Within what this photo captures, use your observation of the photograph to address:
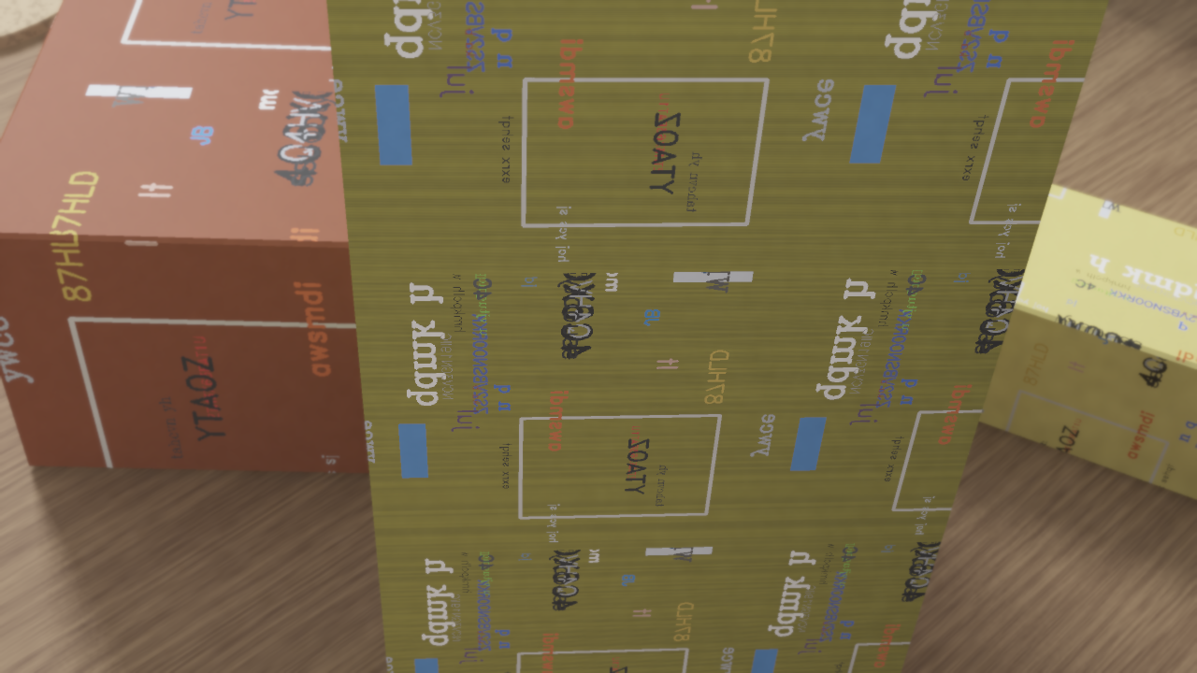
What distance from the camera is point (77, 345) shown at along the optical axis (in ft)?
0.981

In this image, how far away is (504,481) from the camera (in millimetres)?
218

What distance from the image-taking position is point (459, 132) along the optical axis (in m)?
0.176

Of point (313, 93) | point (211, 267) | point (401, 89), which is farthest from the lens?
point (313, 93)

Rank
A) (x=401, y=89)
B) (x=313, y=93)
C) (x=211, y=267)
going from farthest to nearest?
(x=313, y=93)
(x=211, y=267)
(x=401, y=89)

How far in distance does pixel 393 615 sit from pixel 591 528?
36 millimetres

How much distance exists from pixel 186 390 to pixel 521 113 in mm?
156

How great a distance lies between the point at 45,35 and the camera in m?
0.439

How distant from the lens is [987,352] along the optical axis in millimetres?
206

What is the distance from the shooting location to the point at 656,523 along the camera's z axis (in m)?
0.226

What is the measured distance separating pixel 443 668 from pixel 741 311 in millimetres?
87

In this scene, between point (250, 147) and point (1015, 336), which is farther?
point (1015, 336)

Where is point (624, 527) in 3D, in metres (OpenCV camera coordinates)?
(0.004, 0.028, 0.226)

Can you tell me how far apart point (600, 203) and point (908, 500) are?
0.073 meters

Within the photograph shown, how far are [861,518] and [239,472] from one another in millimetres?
150

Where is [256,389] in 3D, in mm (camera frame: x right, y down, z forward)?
(-68, 10, 308)

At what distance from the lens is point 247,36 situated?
0.329 meters

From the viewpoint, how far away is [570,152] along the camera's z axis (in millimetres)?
179

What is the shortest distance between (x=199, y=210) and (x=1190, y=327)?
7.81 inches

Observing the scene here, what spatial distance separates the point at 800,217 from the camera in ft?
0.615

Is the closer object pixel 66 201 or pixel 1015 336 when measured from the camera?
pixel 66 201

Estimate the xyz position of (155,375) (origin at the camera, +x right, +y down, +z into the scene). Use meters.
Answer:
(-0.087, 0.008, 0.305)

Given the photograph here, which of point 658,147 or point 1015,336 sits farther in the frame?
point 1015,336
